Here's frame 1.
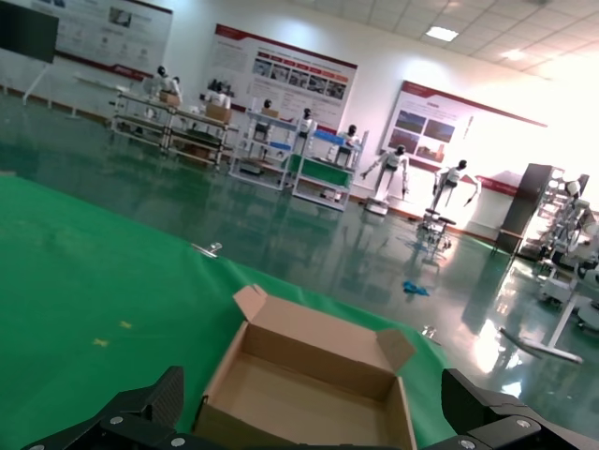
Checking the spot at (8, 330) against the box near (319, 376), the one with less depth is the spot at (8, 330).
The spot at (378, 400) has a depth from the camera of 0.53 m.
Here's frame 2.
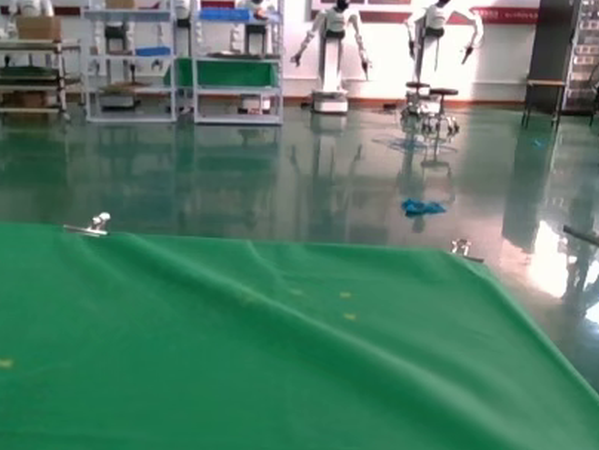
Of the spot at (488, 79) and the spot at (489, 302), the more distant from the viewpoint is the spot at (488, 79).
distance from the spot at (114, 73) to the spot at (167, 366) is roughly 4.95 m
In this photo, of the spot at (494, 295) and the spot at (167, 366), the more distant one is the spot at (494, 295).
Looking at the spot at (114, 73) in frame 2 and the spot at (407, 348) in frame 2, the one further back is the spot at (114, 73) in frame 2.
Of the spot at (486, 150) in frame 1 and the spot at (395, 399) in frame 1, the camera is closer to the spot at (395, 399) in frame 1.
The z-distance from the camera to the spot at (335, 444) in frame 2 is 0.44 m.
